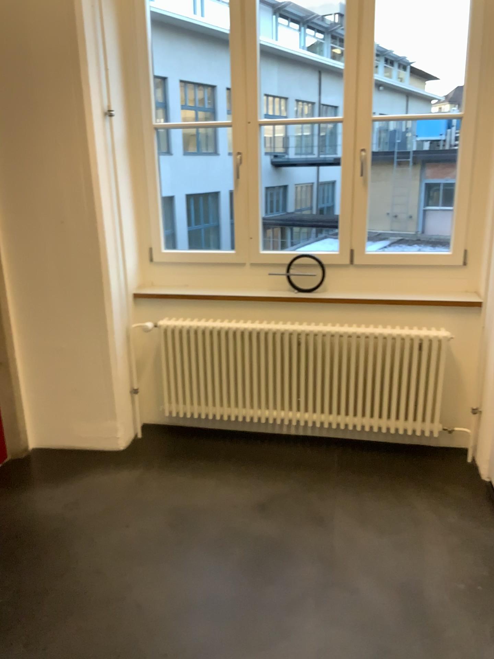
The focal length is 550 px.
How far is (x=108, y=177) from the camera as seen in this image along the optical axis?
2975 millimetres

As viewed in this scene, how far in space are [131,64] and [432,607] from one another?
3.04 metres

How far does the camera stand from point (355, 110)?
117 inches

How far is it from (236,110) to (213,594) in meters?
2.40

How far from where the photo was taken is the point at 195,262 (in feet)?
11.2

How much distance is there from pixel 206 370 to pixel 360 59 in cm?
191

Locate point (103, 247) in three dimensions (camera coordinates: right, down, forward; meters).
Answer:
(-0.76, -0.40, 2.94)

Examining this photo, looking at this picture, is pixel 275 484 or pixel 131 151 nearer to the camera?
pixel 275 484

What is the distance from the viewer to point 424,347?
299 centimetres

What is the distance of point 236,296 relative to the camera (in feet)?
10.6

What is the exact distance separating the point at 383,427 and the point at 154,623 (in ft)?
5.46

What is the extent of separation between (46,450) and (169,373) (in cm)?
85

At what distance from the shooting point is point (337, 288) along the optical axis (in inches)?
126

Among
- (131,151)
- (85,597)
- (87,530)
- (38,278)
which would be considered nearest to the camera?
(85,597)

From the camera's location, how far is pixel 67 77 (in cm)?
270

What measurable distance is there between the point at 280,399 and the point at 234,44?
199 centimetres

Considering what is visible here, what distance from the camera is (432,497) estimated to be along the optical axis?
2.74 m

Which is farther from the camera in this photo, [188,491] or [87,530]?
[188,491]

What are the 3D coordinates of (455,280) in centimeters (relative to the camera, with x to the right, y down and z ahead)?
(119, -24, 313)

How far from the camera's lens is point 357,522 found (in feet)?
8.40

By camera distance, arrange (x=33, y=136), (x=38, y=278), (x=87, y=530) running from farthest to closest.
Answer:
(x=38, y=278) → (x=33, y=136) → (x=87, y=530)

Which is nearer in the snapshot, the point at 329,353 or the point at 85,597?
the point at 85,597

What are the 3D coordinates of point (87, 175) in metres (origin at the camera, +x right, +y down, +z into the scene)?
(-0.81, -0.76, 2.83)
